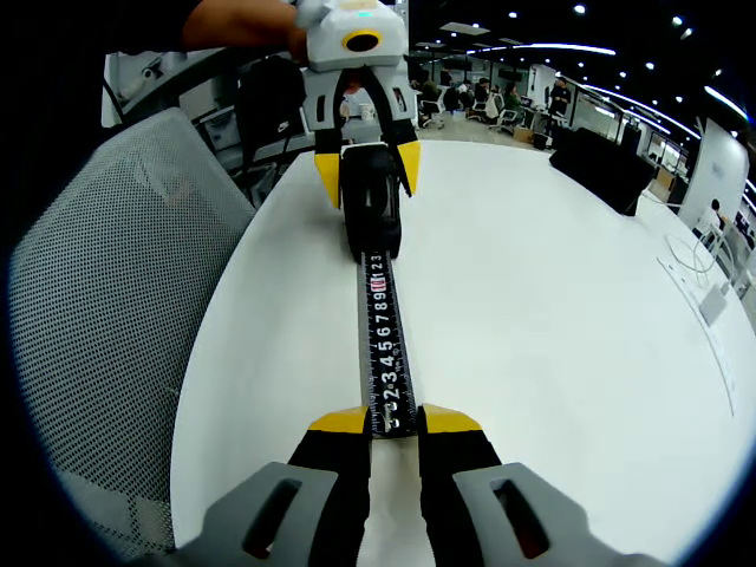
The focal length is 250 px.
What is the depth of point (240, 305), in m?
0.18
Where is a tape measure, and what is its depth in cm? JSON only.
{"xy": [390, 383], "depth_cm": 13.1}
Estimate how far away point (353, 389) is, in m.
0.14
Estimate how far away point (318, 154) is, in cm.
17.6
